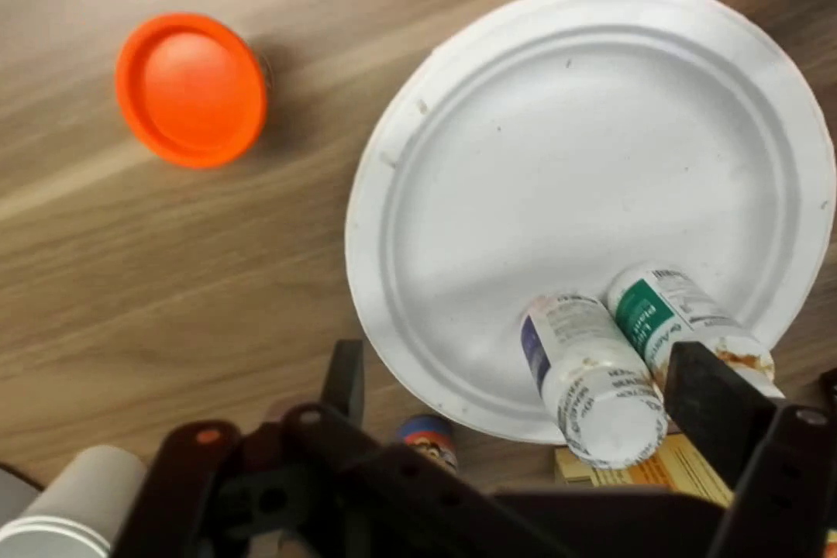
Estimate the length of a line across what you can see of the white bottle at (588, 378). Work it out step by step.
Physical span ≈ 4.4 cm
Edge pixels: (545, 404), (635, 352)
Span in the image = √((635 − 545)² + (404 − 352)²) = 104 px
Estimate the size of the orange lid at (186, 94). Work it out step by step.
Physical span ≈ 5.1 cm
Edge pixels: (141, 140), (241, 39)
Span in the image = √((241 − 141)² + (140 − 39)²) = 142 px
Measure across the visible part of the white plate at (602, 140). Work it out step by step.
Physical span ≈ 21.2 cm
Edge pixels: (355, 306), (812, 96)
Span in the image = √((812 − 355)² + (306 − 96)²) = 503 px
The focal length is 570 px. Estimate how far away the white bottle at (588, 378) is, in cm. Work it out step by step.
Depth = focal length × physical span / span in the image = 570 × 4.4 / 104 = 24.1 cm
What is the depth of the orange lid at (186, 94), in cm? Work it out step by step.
Depth = focal length × physical span / span in the image = 570 × 5.1 / 142 = 20.5 cm
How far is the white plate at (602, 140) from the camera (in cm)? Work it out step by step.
Depth = focal length × physical span / span in the image = 570 × 21.2 / 503 = 24.0 cm
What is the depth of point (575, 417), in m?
0.226
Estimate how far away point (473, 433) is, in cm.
32.5
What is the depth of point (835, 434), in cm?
11.0
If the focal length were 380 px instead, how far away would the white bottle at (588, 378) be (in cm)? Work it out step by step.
Depth = focal length × physical span / span in the image = 380 × 4.4 / 104 = 16.1 cm
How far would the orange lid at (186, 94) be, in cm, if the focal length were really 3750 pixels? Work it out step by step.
Depth = focal length × physical span / span in the image = 3750 × 5.1 / 142 = 134.7 cm
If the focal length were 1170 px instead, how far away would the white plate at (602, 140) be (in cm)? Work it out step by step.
Depth = focal length × physical span / span in the image = 1170 × 21.2 / 503 = 49.3 cm
